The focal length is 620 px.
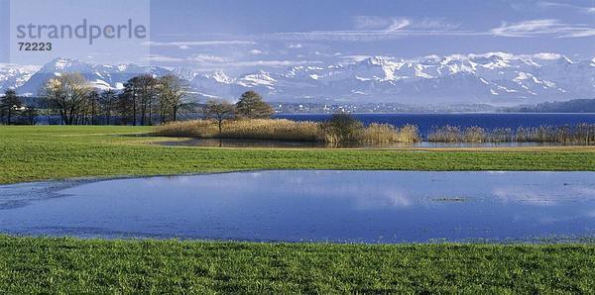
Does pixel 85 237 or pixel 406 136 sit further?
pixel 406 136

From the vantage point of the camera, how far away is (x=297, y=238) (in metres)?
11.7

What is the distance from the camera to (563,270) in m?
8.45

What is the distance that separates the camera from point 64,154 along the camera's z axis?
2895 cm

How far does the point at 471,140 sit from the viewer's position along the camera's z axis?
4738cm

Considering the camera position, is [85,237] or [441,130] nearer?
[85,237]

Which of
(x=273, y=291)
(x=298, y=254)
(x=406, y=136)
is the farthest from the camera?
(x=406, y=136)

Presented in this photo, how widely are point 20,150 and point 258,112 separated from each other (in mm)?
44680

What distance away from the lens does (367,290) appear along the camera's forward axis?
7.62 meters

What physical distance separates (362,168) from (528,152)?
11.2m

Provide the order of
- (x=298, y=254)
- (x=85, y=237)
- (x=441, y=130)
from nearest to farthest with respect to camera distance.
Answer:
(x=298, y=254)
(x=85, y=237)
(x=441, y=130)

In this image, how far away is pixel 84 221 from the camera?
44.7 ft

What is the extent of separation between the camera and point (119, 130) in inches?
2581

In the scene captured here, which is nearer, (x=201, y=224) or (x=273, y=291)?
(x=273, y=291)

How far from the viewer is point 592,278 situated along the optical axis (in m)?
8.06

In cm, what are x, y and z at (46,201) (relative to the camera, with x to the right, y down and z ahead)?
(-673, 145, 1653)

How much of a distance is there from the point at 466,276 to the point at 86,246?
6.03 metres

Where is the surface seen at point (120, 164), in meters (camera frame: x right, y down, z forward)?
(-7.48, 0.73, 26.08)

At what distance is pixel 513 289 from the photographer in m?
7.63

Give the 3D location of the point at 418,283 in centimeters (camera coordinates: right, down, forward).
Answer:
(155, 174, 788)

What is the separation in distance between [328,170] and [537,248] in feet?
50.4

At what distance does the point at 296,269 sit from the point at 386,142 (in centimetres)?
3797

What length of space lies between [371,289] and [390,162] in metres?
19.8
